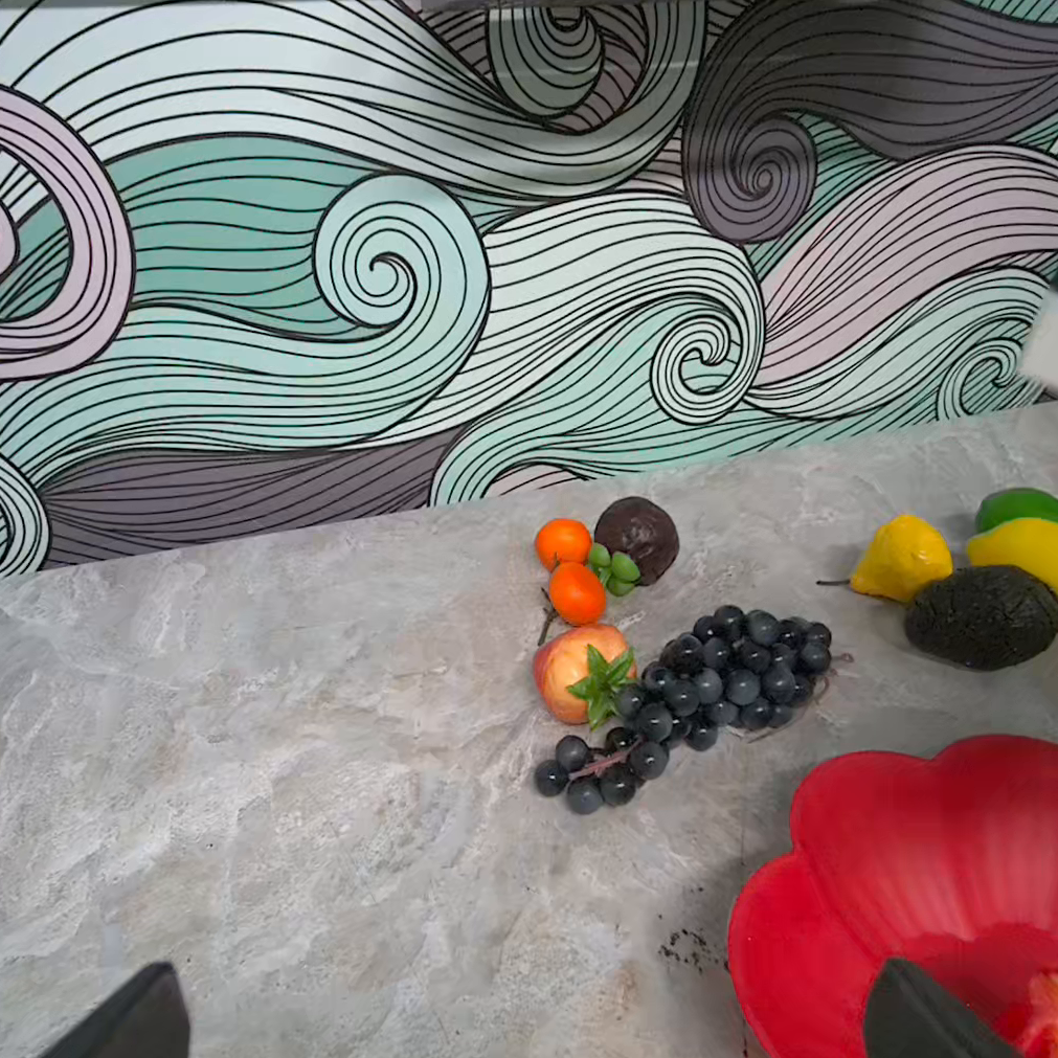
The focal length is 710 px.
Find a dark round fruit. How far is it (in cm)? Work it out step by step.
Pixel: (639, 537)
Edges: (609, 506), (669, 568)
Size in the image = √((669 - 609)² + (568 - 506)²) = 86 px
Actual size ≈ 6.0 cm
Distance from the camera = focal length · actual size / size in the image = 710 · 6.0 / 86 = 49.5 cm
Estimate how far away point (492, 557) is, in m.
0.570
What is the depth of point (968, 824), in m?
0.324
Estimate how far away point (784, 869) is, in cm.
28.5
